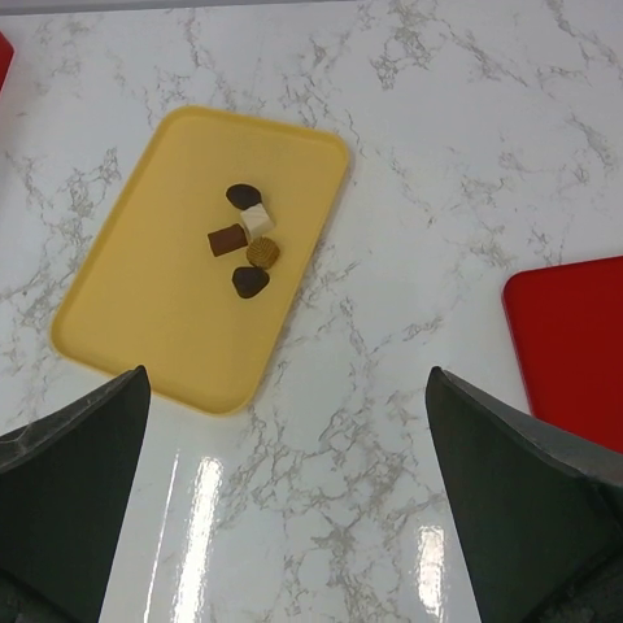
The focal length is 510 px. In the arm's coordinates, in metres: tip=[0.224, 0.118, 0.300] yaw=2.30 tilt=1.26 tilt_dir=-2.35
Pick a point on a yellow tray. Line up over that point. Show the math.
Yellow tray: at (151, 301)
Where the gripper would land: (351, 469)
Offset right in the picture ≈ -0.186 m
Offset up in the picture ≈ 0.161 m
Picture right, in the arm's axes = (cos(yaw), sin(yaw)) = (cos(2.30), sin(2.30)) = (-0.666, 0.746)
Picture up, in the arm's axes = (-sin(yaw), cos(yaw)) = (-0.746, -0.666)
Move = offset right × picture right + offset up × picture up = -0.186 × (-0.666, 0.746) + 0.161 × (-0.746, -0.666) = (0.004, -0.246) m
New position = tip + move = (0.224, 0.118) + (0.004, -0.246) = (0.228, -0.128) m
Length of the move = √(0.004² + (-0.246)²) = 0.246 m
Lined up before the move (within 0.02 m)? 0.246 ≥ 0.02, so no
